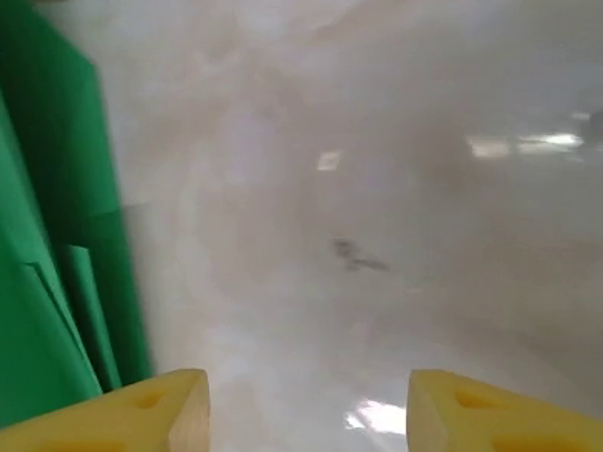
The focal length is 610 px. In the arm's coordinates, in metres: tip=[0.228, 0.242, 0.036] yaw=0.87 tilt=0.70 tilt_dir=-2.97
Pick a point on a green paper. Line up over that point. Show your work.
Green paper: pixel (17, 343)
Spot straight below the gripper: (392, 346)
Error right in the picture ≈ -0.096 m
Error up in the picture ≈ -0.010 m
Picture right, in the arm's axes = (cos(yaw), sin(yaw)) = (cos(0.87), sin(0.87)) = (0.645, 0.764)
Picture up, in the arm's axes = (-sin(yaw), cos(yaw)) = (-0.764, 0.645)
Move = error right · picture right + error up · picture up = -0.096 · (0.645, 0.764) + (-0.010) · (-0.764, 0.645) = (-0.054, -0.080) m
New position = tip + move = (0.228, 0.242) + (-0.054, -0.080) = (0.174, 0.162) m
Length of the move = √((-0.054)² + (-0.080)²) = 0.097 m
Lined up before the move (within 0.02 m)? 0.097 ≥ 0.02, so no
